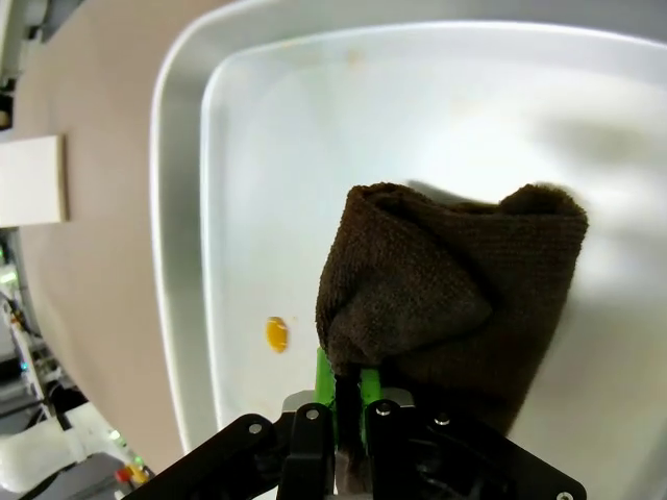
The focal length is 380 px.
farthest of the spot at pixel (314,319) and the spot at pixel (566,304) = spot at pixel (314,319)
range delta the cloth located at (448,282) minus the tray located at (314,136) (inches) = -2.0
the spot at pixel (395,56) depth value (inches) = 5.1
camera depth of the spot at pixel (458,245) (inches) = 4.4
